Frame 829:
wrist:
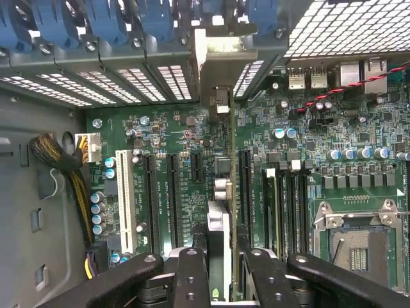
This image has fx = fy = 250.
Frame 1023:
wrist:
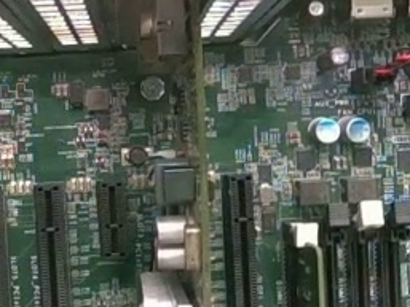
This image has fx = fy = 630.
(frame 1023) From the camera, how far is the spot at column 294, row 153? Its depth is about 21.5 centimeters.
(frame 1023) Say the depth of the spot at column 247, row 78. The camera is 21.4 centimeters from the spot at column 247, row 78.
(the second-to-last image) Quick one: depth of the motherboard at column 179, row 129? The motherboard at column 179, row 129 sits about 22.0 centimeters away.
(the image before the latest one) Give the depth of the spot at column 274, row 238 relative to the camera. The spot at column 274, row 238 sits about 21.7 centimeters away.
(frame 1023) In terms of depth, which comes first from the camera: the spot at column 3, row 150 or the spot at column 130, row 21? The nearer one is the spot at column 130, row 21.
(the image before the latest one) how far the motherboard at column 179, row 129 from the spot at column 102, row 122 roughly 6.9 centimeters
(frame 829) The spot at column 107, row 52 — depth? Depth: 11.0 centimeters.
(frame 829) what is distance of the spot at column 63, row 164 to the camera The spot at column 63, row 164 sits about 16.1 centimeters away.
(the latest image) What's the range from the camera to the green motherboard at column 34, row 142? I'd estimate 20.6 centimeters.
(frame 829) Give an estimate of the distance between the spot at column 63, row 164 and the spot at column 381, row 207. That's roughly 25.4 centimeters.
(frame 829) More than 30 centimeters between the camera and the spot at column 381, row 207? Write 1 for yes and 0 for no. 0
